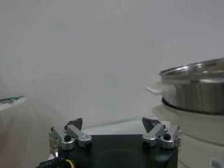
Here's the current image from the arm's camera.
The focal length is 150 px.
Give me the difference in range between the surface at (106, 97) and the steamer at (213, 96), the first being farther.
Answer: 44.6 centimetres
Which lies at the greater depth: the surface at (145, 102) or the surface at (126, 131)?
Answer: the surface at (145, 102)
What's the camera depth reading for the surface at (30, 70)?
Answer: 69.2 centimetres
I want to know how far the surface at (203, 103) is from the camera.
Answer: 26.3 centimetres
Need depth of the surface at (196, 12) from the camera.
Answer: 64.0 centimetres
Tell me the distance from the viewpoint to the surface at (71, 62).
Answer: 68.1 centimetres
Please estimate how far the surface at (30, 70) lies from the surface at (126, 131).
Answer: 52.1 centimetres
